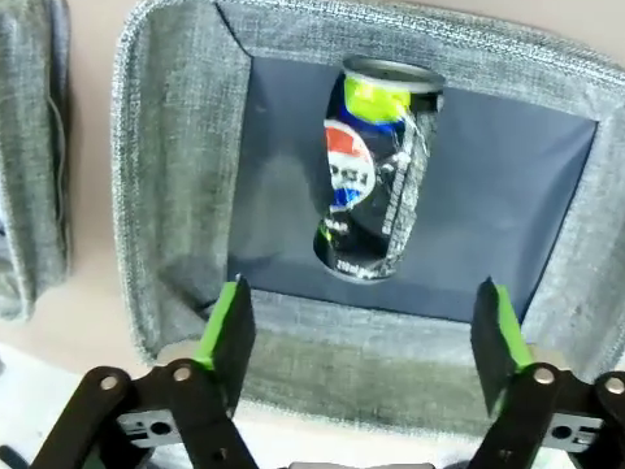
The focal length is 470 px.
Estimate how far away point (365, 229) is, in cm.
23.5
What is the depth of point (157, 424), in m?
0.095
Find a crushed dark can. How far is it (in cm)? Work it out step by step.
Position in the image: (383, 105)
Edge pixels: (328, 160), (420, 182)
Size in pixels = √((420 − 328)² + (182 − 160)²) = 95 px
Real size ≈ 4.5 cm
Depth = focal length × real size ÷ size in pixels = 470 × 4.5 ÷ 95 = 22.3 cm
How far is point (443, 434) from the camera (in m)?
0.250
